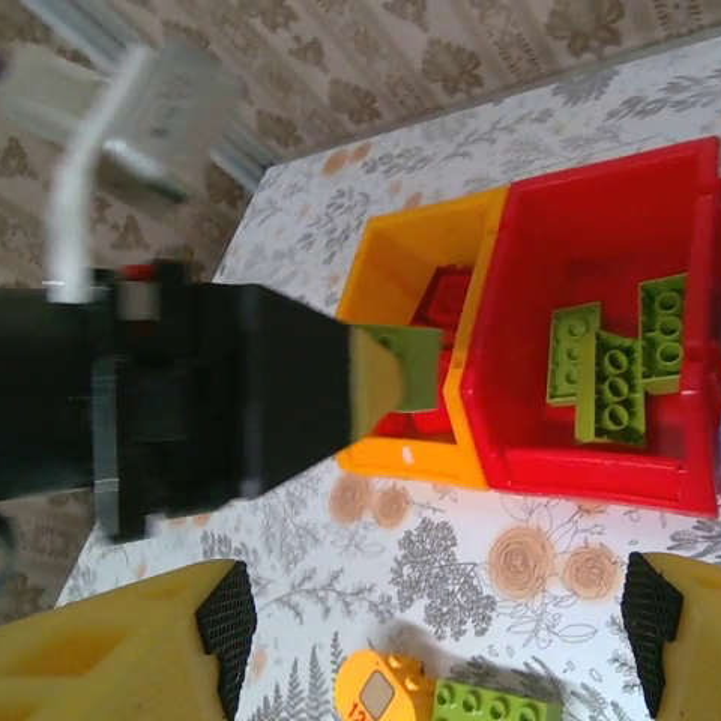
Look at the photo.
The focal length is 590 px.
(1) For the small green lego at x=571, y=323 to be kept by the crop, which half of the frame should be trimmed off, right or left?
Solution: left
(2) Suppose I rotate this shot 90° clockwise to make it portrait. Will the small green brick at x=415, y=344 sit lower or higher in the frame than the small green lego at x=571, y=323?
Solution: higher
